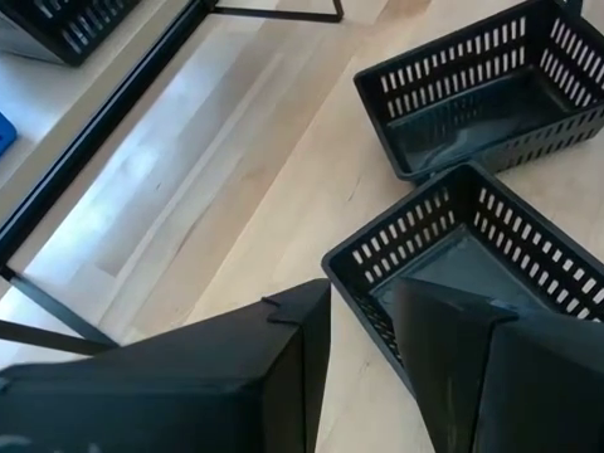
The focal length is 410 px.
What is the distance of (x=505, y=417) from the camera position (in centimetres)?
5.3

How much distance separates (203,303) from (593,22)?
15.34 inches

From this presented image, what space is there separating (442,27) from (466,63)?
3.61 inches

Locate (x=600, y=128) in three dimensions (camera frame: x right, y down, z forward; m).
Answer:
(0.201, -0.066, 0.264)

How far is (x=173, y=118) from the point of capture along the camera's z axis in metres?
0.451

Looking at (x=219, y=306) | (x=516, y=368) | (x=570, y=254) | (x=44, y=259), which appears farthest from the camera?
(x=44, y=259)

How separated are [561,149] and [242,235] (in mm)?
249

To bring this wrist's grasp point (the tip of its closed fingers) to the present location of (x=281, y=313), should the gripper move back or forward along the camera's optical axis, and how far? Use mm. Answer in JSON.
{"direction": "back", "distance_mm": 39}

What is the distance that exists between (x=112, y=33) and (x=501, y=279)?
0.295m

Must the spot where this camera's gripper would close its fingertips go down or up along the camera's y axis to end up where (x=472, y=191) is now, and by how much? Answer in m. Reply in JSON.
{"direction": "up", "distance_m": 0.042}

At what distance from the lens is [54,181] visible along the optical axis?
0.448 meters

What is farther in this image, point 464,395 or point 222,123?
point 222,123

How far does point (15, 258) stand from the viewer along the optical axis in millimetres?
426

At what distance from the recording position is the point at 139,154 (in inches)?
17.37

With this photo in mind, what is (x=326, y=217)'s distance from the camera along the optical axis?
32.2cm

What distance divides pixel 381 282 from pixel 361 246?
0.138 ft

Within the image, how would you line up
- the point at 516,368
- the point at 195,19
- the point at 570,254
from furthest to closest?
the point at 195,19, the point at 570,254, the point at 516,368

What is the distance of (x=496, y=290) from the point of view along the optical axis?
25.1cm

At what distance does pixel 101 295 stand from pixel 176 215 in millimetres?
94

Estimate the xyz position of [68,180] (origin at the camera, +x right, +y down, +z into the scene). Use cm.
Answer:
(-25.7, -5.1, 45.8)

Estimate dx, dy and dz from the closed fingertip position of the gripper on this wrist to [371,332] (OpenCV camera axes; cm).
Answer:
(2.4, 3.9, 11.8)

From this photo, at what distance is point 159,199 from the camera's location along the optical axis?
0.397 meters

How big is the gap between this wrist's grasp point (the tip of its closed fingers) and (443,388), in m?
0.041

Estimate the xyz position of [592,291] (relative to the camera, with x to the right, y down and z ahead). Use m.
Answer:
(0.155, 0.035, 0.208)

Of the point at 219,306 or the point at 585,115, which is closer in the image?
the point at 585,115

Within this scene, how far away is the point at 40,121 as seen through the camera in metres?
0.249
